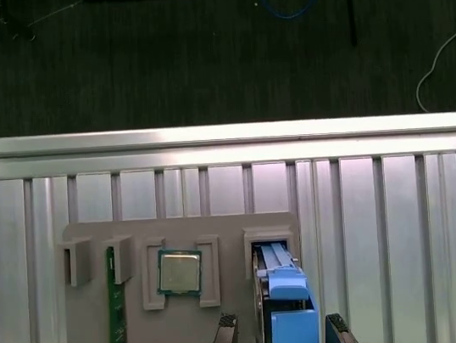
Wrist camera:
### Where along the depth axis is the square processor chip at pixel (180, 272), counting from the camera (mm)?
278 mm

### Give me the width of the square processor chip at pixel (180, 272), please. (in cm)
3.5 cm

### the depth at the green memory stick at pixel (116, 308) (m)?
0.273 m

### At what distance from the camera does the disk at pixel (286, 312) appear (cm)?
14.4 cm

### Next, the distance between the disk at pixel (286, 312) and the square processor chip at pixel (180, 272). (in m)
0.155 m

